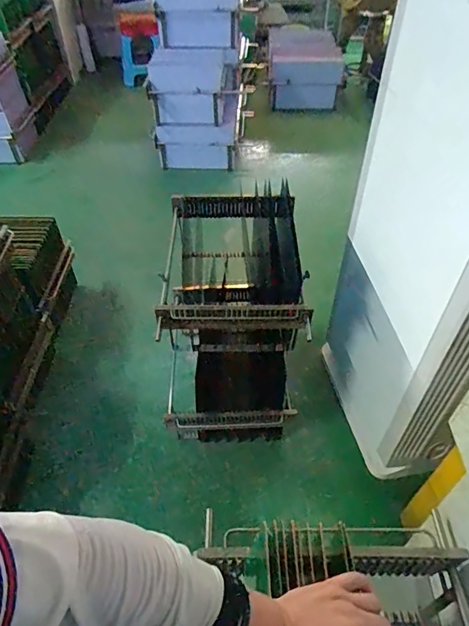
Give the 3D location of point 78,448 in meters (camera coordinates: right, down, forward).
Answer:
(-0.566, 0.493, 1.638)

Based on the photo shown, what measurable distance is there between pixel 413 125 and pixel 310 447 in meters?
1.081

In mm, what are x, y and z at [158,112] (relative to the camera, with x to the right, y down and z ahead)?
(-439, -1164, 2619)

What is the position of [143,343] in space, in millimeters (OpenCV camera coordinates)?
(-398, 133, 1965)

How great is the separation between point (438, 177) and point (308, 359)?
795 mm

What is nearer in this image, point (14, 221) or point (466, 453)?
point (466, 453)

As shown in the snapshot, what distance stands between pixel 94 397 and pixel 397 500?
1172 millimetres

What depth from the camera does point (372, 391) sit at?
1.590m

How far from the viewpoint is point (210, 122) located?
270.2 centimetres

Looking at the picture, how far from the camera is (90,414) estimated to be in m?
1.729

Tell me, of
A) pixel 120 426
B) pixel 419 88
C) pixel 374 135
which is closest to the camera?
pixel 419 88

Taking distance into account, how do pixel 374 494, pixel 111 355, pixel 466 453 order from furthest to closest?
pixel 111 355 > pixel 374 494 > pixel 466 453

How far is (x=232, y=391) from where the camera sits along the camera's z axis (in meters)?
1.461

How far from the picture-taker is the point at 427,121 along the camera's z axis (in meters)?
1.171

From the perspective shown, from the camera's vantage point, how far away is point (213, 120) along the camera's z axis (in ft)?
8.835

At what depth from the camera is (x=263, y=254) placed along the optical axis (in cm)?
170.1

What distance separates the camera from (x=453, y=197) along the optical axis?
4.345 feet

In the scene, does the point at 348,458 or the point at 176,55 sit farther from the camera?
the point at 176,55

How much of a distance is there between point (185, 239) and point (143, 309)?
1.678 feet

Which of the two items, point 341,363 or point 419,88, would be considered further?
point 341,363

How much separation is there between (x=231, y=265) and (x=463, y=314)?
95.8cm

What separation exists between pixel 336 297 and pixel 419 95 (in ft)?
2.970

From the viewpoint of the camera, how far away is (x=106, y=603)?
361 millimetres
